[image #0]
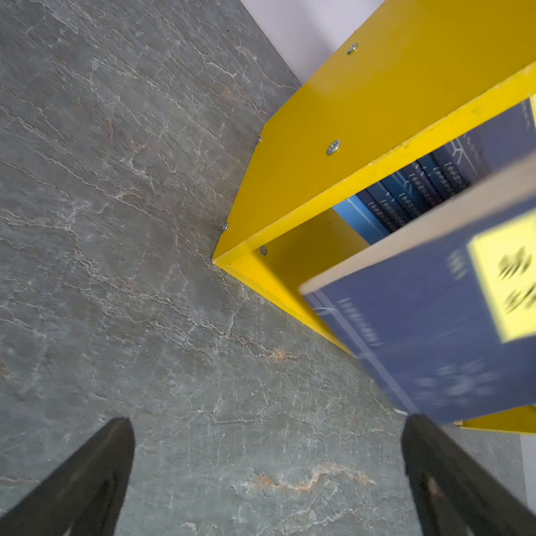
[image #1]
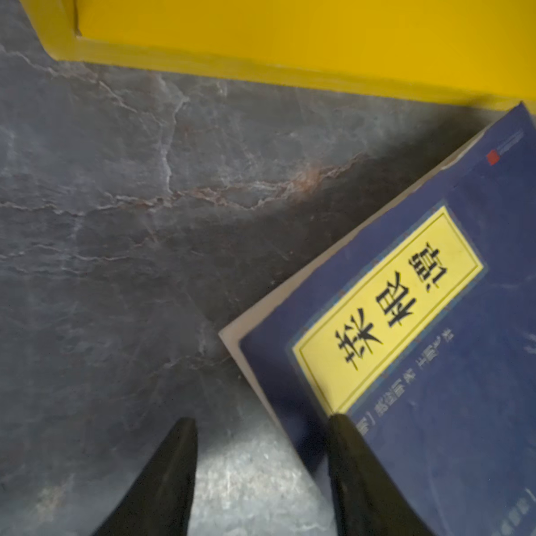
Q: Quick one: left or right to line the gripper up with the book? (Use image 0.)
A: right
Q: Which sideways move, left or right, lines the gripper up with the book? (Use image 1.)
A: right
